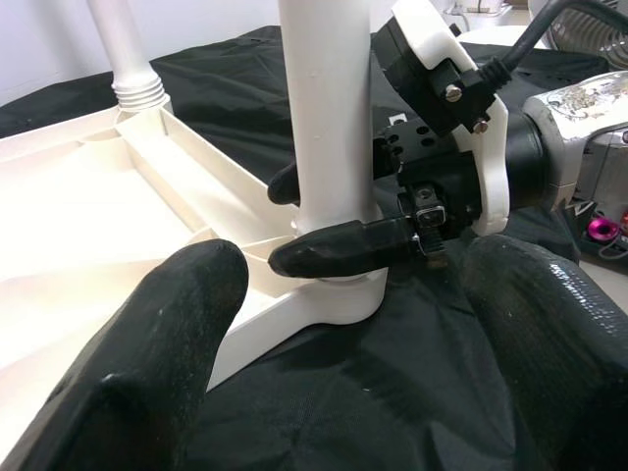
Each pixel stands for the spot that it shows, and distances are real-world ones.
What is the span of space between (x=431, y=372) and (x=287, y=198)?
0.378 feet

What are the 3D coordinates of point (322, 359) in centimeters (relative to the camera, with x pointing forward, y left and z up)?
(19.5, -0.2, -6.0)

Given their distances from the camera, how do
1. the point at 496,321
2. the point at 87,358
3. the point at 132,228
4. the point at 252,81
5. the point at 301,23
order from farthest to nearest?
the point at 252,81, the point at 132,228, the point at 301,23, the point at 496,321, the point at 87,358

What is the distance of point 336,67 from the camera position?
5.80 inches

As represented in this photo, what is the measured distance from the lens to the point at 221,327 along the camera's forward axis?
85 mm

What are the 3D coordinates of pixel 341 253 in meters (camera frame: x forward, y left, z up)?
(0.171, -0.010, -0.008)

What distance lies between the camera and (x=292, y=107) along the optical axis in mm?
167

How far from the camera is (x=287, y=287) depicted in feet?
0.683

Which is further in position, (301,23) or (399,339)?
(399,339)

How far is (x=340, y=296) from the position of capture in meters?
0.197

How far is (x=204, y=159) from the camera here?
12.59 inches

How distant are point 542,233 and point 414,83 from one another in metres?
0.172

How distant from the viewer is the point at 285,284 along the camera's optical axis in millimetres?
210

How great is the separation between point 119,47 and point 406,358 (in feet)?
1.037

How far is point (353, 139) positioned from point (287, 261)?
6.0cm

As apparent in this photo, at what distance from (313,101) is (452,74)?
0.052 metres

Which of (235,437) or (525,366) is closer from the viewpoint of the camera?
(525,366)

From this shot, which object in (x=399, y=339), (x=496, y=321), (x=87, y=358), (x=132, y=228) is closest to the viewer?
(x=87, y=358)

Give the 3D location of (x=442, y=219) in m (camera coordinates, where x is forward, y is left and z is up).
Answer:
(0.169, -0.052, 0.007)

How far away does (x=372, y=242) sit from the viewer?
0.170 m

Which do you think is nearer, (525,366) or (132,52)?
(525,366)

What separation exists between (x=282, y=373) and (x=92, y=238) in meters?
0.176

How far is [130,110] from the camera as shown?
33.7cm
